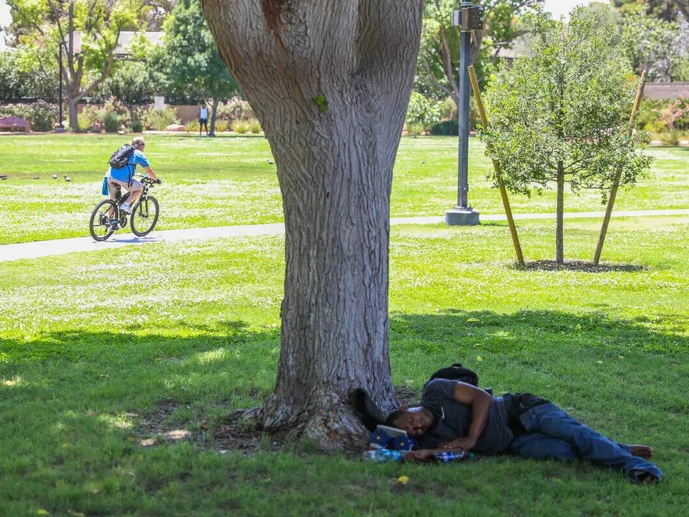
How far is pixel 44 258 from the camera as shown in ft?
46.7

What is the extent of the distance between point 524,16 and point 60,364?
893cm

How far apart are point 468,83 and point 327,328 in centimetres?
1269

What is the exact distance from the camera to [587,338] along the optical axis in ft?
30.8

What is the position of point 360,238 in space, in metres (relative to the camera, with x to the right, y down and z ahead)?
(0.10, -0.12, 5.97)

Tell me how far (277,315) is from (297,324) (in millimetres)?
4491

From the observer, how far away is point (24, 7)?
62802mm

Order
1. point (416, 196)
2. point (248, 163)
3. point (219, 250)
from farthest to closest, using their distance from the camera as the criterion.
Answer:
point (248, 163) → point (416, 196) → point (219, 250)

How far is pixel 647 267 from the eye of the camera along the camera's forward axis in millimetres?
14037

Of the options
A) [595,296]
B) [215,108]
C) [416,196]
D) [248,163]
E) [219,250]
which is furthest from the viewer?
[215,108]

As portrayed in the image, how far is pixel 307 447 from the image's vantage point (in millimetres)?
5811

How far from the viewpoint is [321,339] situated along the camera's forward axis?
19.7ft

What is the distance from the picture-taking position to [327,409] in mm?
5984

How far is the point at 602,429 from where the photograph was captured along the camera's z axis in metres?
6.46

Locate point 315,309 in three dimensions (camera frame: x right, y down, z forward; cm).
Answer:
(-17, 30, 599)

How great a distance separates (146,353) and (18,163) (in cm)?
2497

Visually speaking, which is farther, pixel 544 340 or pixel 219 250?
pixel 219 250

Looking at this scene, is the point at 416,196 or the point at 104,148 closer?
the point at 416,196

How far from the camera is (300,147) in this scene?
5.87 meters

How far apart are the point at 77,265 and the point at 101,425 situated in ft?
26.0

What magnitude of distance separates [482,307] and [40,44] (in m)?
64.8

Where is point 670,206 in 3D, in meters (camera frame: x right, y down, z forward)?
(7.44, -1.19, 22.79)

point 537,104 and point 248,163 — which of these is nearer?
point 537,104
